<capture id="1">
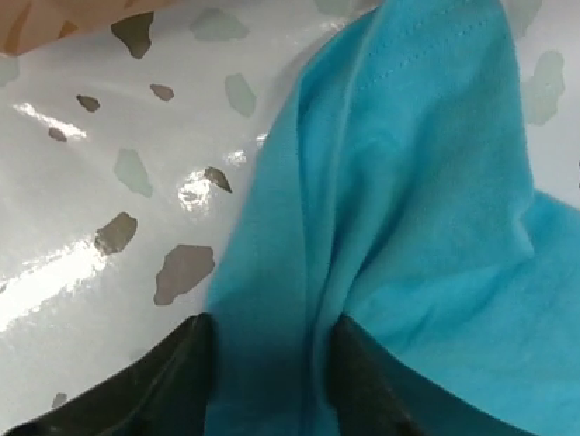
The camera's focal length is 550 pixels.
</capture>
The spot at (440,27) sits 144 millimeters from the camera.
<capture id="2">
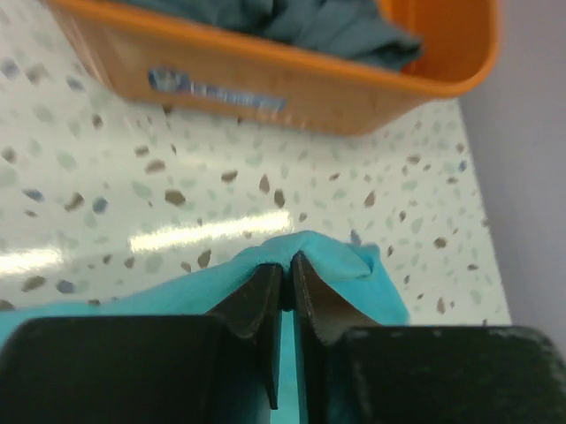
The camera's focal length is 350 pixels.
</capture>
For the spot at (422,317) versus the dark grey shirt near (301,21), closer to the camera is the dark grey shirt near (301,21).
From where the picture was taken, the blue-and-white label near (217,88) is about 296 millimeters away.
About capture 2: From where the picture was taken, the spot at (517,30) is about 440 millimeters away.
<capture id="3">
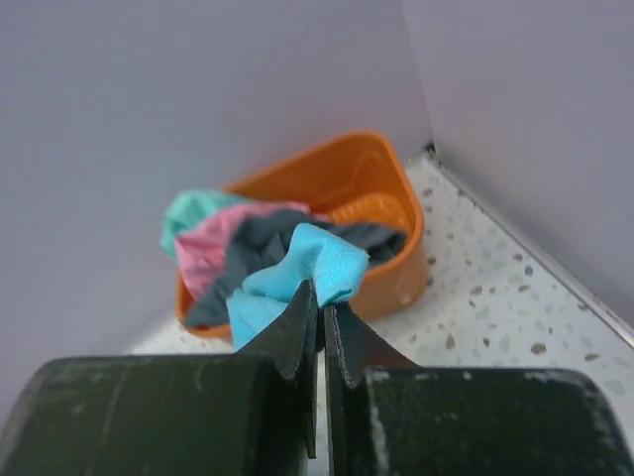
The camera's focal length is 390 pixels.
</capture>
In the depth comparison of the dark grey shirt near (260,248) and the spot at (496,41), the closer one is the spot at (496,41).
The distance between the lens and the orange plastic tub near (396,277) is 509 millimeters.
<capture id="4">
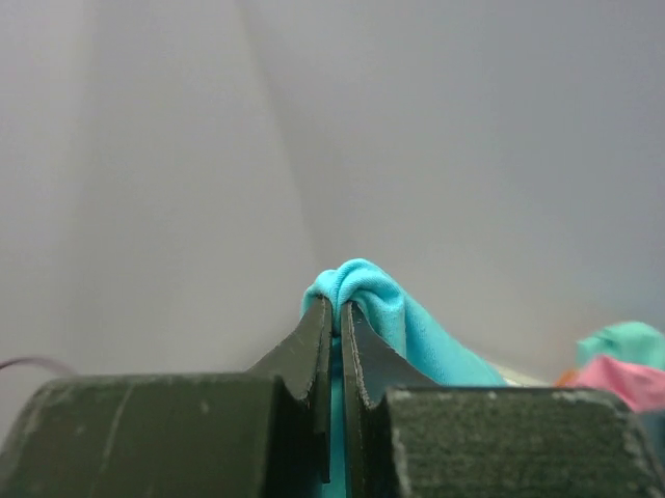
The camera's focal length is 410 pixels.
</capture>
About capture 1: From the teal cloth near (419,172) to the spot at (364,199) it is 16 millimeters.
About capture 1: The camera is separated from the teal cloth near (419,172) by 145 millimeters.
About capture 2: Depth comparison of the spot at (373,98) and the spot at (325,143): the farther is the spot at (325,143).
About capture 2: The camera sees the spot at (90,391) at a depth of 30 millimeters.
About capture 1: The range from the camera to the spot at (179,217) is 148 millimeters.
